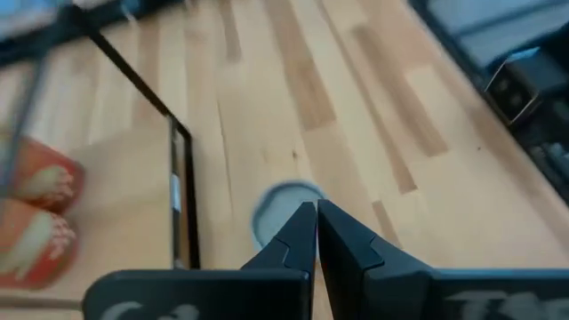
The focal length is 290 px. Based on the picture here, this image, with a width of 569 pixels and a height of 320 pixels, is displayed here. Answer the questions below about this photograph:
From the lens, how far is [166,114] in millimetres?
312

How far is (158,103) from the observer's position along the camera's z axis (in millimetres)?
299

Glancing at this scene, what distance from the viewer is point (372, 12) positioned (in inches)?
15.26

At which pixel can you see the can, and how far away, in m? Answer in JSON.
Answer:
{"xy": [284, 206], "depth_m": 0.285}

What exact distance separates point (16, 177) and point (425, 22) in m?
0.46

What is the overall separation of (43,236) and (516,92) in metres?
0.41

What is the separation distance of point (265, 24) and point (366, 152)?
0.868ft

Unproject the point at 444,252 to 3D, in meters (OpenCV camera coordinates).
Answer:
(0.128, 0.073, 0.233)

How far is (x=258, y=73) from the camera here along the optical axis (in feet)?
1.25

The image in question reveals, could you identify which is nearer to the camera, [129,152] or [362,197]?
[362,197]

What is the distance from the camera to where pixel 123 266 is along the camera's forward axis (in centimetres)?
24.5

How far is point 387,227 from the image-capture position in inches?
9.95

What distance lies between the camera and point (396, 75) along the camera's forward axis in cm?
32.9

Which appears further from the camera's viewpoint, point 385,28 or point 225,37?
point 225,37

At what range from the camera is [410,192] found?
262 mm

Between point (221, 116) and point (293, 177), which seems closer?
point (293, 177)

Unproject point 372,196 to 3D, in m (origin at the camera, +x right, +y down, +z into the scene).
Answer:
(0.079, 0.031, 0.269)

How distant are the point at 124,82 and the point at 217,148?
225 millimetres
